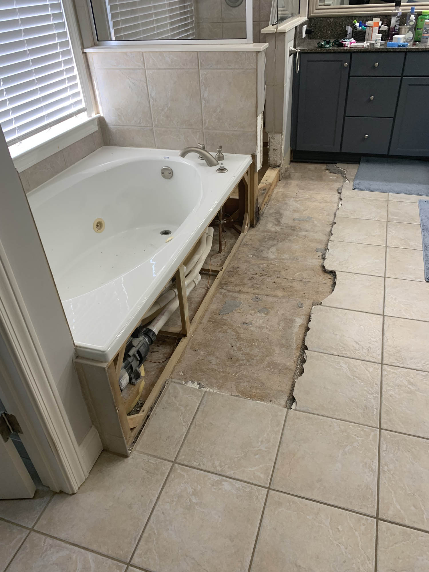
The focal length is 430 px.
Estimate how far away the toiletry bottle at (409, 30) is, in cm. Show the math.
Edges: (412, 14), (409, 43)
True size ≈ 22.4 cm
Apparent size = √((412 - 409)² + (43 - 14)²) = 29 px
Distance = focal length · true size / apparent size = 430 · 22.4 / 29 = 332.1 cm
